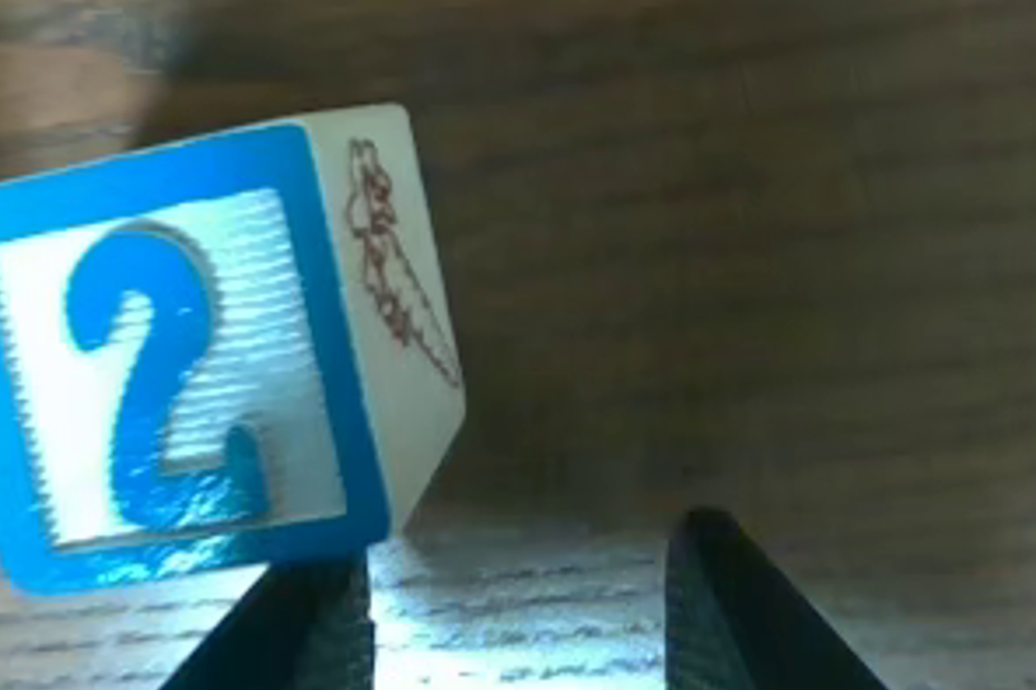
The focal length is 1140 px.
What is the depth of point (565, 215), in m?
0.10
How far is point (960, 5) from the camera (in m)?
0.10
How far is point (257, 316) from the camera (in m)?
0.07
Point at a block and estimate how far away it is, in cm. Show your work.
Position in the image: (183, 288)
Edge pixels: (157, 149), (243, 561)
Apparent size = sqrt((243 - 157)^2 + (561 - 149)^2) = 421 px
True size: about 2.8 cm
Distance = focal length * true size / apparent size = 1140 * 2.8 / 421 = 7.6 cm
